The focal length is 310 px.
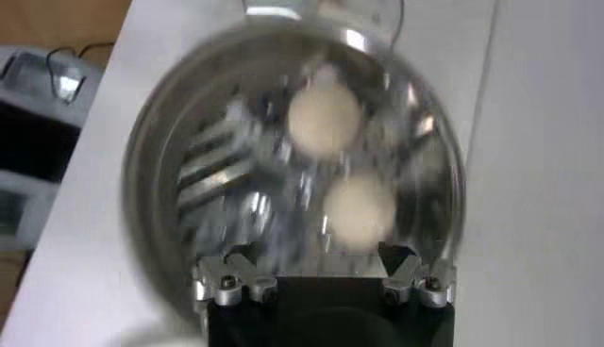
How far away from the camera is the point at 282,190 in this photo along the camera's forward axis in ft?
1.065

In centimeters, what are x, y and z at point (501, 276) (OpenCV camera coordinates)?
(33.7, 17.1, 53.4)

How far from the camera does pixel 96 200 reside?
0.426 m

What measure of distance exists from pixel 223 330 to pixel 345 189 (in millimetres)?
205

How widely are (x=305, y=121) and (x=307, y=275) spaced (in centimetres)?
15.7

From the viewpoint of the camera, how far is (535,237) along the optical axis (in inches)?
21.85

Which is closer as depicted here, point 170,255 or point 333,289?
point 333,289

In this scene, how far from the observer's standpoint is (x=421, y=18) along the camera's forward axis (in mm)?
562

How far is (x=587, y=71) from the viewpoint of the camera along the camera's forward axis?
61.5cm

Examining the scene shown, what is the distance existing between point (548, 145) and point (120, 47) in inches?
29.45

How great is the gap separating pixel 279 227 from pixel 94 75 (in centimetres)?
94.2

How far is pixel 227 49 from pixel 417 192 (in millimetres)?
235

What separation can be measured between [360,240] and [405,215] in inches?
2.48

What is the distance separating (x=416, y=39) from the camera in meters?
0.555

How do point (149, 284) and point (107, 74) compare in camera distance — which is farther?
point (107, 74)

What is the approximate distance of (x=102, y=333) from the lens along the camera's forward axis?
408mm

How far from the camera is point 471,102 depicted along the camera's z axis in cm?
56.5

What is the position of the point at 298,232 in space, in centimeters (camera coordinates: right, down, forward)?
(-0.7, 5.7, 32.3)

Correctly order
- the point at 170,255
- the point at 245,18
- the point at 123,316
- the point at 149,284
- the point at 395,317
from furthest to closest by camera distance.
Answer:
the point at 245,18
the point at 123,316
the point at 170,255
the point at 149,284
the point at 395,317

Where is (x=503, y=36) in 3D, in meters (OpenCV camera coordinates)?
(0.372, -0.264, 0.582)

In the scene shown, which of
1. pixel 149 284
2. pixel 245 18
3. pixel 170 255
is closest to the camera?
pixel 149 284

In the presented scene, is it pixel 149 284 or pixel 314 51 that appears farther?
pixel 314 51

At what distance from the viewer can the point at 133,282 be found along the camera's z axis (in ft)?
1.387
